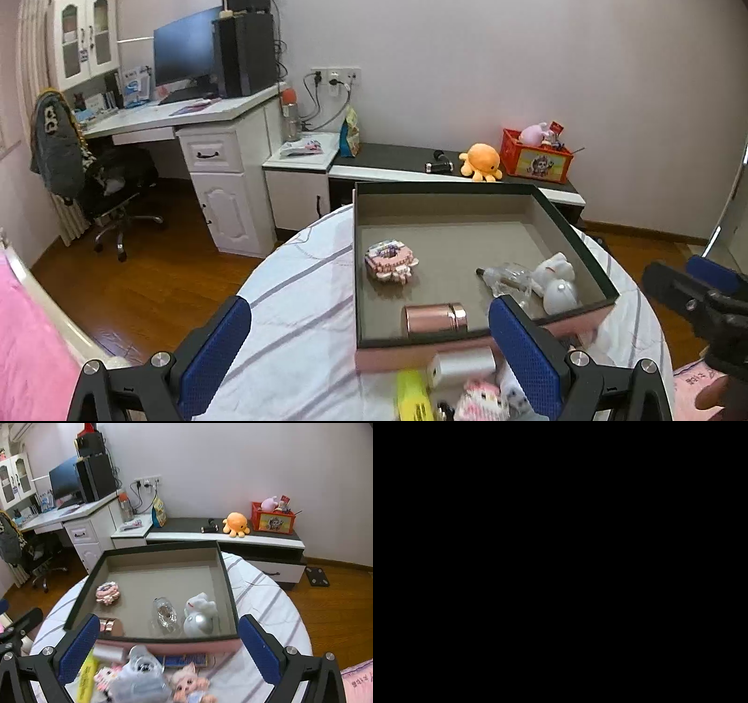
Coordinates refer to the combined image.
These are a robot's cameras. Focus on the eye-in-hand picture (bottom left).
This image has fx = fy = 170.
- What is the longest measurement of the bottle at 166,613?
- close to 6.4 cm
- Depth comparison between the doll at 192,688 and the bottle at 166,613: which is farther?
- The bottle is further away.
